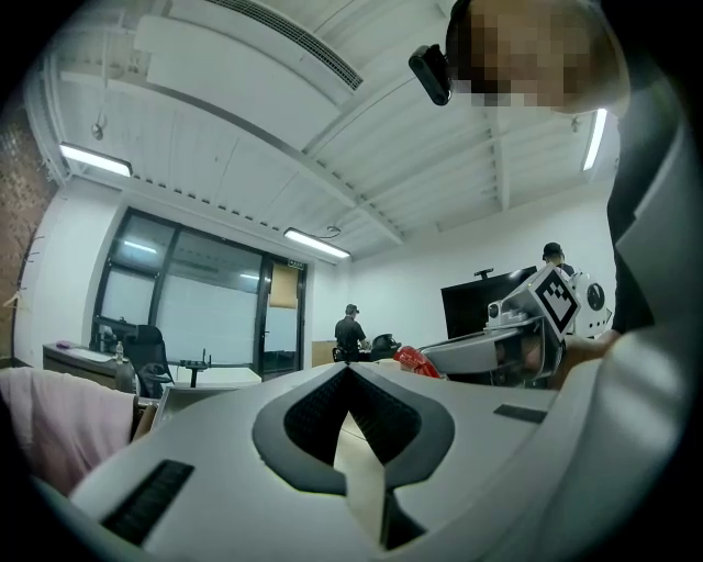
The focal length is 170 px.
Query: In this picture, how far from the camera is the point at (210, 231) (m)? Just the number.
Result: 2.281
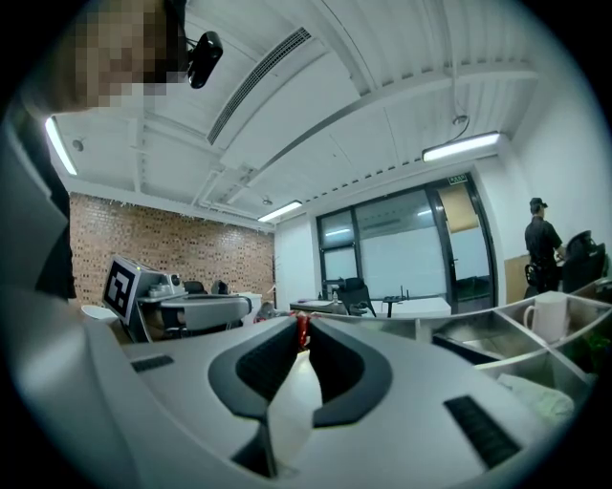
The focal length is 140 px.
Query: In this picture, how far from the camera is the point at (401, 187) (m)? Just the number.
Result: 2.522
